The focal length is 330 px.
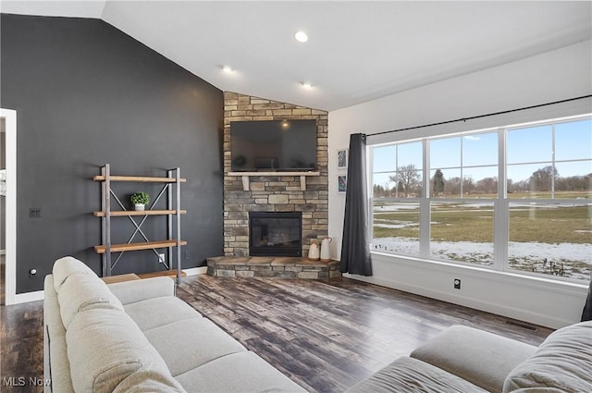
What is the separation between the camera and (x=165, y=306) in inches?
88.7

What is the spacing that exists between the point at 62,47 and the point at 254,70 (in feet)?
7.76

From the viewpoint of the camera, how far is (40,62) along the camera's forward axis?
154 inches

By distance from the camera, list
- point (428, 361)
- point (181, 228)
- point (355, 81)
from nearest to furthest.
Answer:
point (428, 361) < point (355, 81) < point (181, 228)

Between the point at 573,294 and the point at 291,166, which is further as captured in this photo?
the point at 291,166

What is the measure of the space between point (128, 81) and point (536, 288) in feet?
17.9

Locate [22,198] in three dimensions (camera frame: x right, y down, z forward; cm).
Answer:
(-316, 2, 378)

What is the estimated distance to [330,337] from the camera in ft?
9.23

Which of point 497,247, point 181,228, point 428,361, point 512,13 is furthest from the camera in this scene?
point 181,228

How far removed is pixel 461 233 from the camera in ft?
12.7

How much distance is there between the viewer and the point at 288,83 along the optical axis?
456cm

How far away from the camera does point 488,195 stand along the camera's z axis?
3631 mm

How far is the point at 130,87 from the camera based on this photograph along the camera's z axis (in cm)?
457

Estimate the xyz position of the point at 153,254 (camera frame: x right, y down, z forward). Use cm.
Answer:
(-208, 85, 477)

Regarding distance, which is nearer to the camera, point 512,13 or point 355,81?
point 512,13

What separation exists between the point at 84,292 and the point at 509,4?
3379 mm

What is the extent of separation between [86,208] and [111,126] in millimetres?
1137

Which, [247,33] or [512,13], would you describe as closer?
[512,13]

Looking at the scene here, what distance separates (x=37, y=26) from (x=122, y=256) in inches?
118

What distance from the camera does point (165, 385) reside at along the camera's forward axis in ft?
2.87

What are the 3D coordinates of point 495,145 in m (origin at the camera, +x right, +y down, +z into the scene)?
(2.18, -0.56, 3.58)

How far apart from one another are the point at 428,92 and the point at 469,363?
327 centimetres

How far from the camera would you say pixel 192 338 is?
177 centimetres
